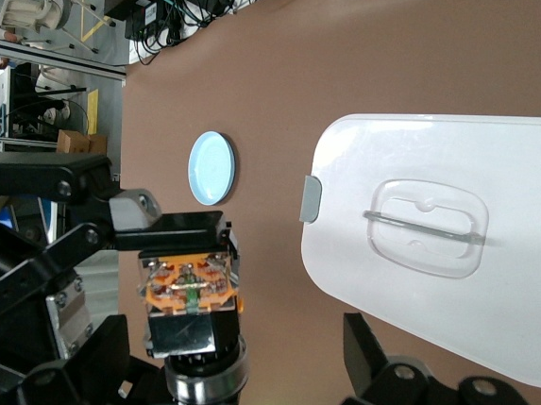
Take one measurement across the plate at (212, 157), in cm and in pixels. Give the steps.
Actual size ~ 18.1 cm
Opposite edges: (211, 131), (211, 204)
Size in the image = 204 - 131 = 73 px
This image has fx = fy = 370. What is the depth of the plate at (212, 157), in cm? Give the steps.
Depth = focal length * actual size / size in the image = 370 * 18.1 / 73 = 91.7 cm
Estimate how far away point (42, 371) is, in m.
0.106
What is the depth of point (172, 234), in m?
0.154
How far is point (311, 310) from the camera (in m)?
0.694
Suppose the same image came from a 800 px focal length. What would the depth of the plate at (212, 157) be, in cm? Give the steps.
Depth = focal length * actual size / size in the image = 800 * 18.1 / 73 = 198.4 cm
